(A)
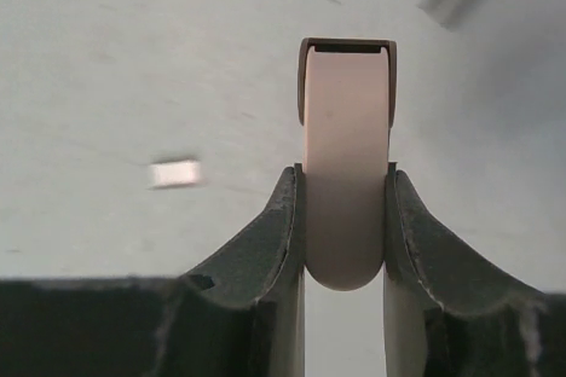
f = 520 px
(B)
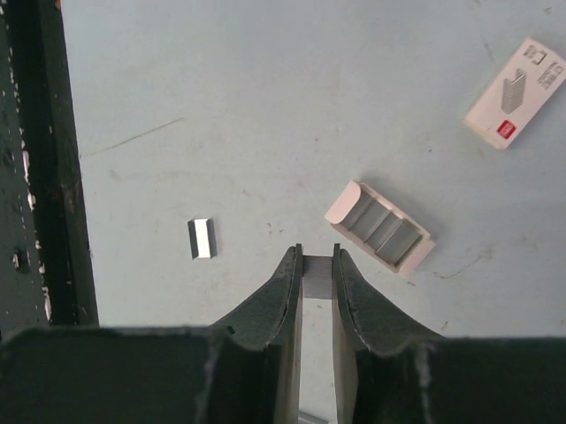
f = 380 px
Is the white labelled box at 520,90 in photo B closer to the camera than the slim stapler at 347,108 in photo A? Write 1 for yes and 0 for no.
0

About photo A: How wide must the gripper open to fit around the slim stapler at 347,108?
~2.2 cm

